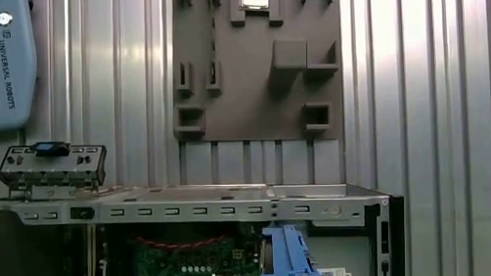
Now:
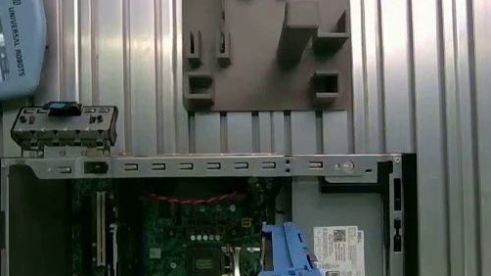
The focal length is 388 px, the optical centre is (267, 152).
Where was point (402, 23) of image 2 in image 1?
[393, 50]
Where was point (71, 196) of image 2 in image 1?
[62, 227]
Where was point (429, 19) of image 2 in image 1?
[421, 46]
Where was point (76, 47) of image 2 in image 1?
[67, 77]
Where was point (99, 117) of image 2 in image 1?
[87, 158]
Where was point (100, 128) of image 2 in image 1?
[88, 169]
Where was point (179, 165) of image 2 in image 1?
[165, 211]
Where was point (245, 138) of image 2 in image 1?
[236, 167]
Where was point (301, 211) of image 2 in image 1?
hidden
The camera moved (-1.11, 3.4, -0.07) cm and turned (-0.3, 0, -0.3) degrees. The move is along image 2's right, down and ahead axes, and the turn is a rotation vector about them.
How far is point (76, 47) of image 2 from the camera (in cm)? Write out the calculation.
In image 1: (67, 77)
Lens distortion: small
Without the rotation = (67, 77) rotated by (0.3, 0, 0.3) degrees = (67, 74)
Parallax in y = 74 − 47 = 27 px
Pixels from centre = 74 − 152 = -78 px
Depth = (focal length × move down − pixels from centre × move ahead) ÷ parallax = (388 × 3.4 − (-78) × (-0.07)) ÷ 27 = (1319.2 − 5.46) ÷ 27 = 1313.74 ÷ 27 = 48.7 cm
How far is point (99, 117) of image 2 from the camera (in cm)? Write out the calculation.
In image 1: (87, 158)
Lens distortion: small
Without the rotation = (87, 158) rotated by (0.3, 0, 0.3) degrees = (87, 155)
Parallax in y = 155 − 117 = 38 px
Pixels from centre = 155 − 152 = 3 px
Depth = (focal length × move down − pixels from centre × move ahead) ÷ parallax = (388 × 3.4 − 3 × (-0.07)) ÷ 38 = (1319.2 − (-0.21)) ÷ 38 = 1319.41 ÷ 38 = 34.7 cm
